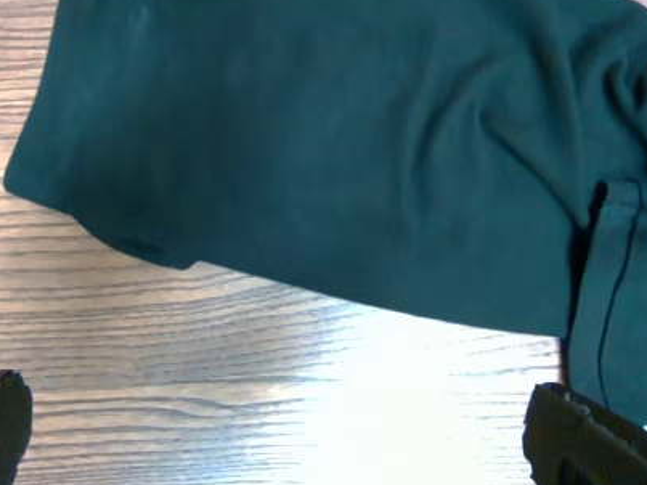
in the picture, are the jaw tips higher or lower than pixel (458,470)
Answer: In the picture, the jaw tips appear higher than pixel (458,470).
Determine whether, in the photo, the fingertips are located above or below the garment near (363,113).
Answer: In the photo, the fingertips are below the garment near (363,113).
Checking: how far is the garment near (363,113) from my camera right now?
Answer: Roughly 249 millimeters.
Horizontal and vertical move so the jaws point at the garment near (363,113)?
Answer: You'd go 40 millimeters right and 7 millimeters up.
